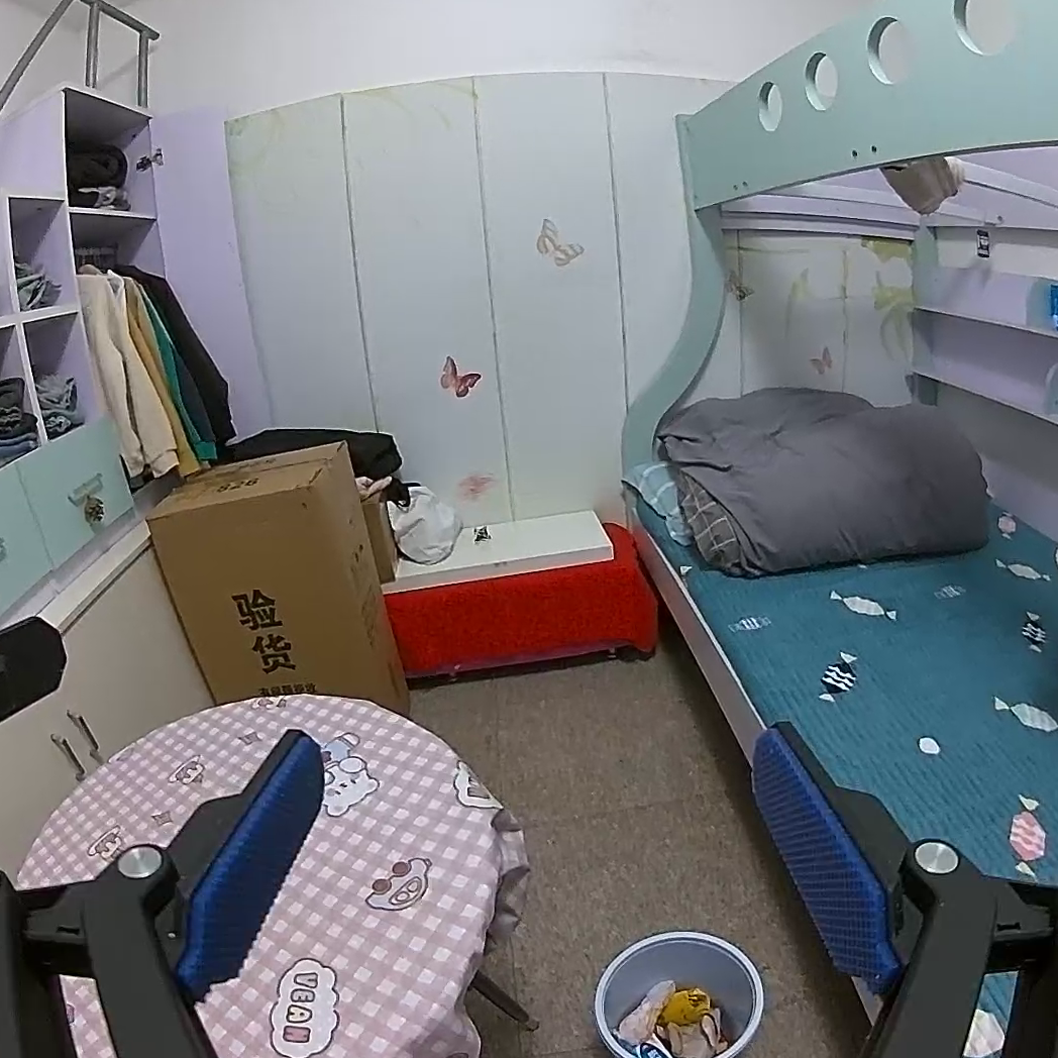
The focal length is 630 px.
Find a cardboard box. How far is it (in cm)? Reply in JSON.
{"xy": [375, 510], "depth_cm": 169.4}
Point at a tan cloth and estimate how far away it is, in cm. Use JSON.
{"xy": [144, 341], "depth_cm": 126.2}
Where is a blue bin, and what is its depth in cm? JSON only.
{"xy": [706, 961], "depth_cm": 81.9}
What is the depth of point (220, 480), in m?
1.348
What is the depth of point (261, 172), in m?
1.483
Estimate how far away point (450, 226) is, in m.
1.641
